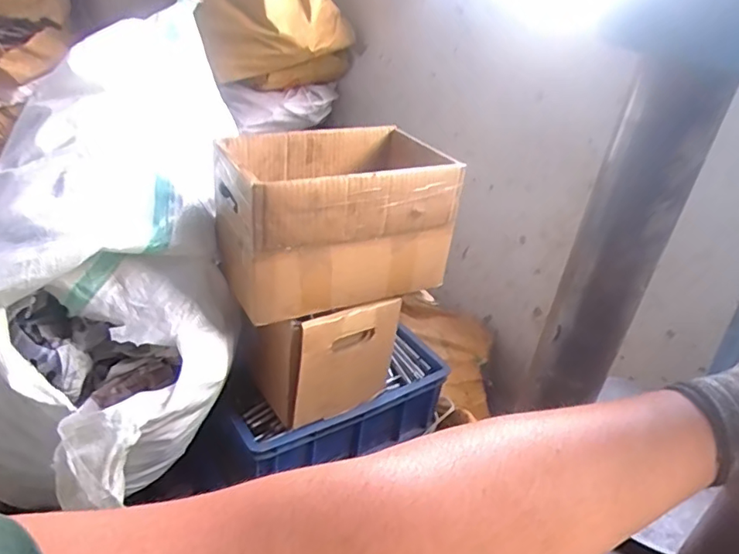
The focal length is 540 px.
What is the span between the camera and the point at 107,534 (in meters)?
0.203

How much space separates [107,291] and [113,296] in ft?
0.037

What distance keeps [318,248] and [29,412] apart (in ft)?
1.440

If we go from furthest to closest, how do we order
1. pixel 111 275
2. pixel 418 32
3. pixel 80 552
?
pixel 418 32 > pixel 111 275 > pixel 80 552

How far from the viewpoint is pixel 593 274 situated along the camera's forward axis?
430mm

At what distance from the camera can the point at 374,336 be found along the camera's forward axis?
0.820 meters

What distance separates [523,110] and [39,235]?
92.0cm

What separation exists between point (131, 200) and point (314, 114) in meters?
0.613

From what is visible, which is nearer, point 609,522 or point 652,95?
point 609,522

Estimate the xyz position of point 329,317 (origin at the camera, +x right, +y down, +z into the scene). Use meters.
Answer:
(-0.057, 0.057, 0.756)

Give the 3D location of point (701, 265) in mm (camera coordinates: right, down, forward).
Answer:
(559, -20, 921)

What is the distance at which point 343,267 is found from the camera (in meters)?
0.726

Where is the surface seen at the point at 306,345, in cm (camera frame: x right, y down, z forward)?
(-8.7, 9.4, 74.7)

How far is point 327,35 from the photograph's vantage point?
1.351m

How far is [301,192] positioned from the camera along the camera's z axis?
2.082ft

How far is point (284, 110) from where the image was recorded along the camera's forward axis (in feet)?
4.582

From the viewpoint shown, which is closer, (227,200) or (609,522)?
(609,522)

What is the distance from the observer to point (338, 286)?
74.0 centimetres

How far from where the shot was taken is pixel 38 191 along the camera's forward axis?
2.348 ft

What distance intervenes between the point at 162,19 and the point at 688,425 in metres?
0.968

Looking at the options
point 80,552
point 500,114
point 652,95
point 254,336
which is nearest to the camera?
point 80,552

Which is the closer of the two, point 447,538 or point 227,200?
point 447,538

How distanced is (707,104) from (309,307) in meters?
0.517
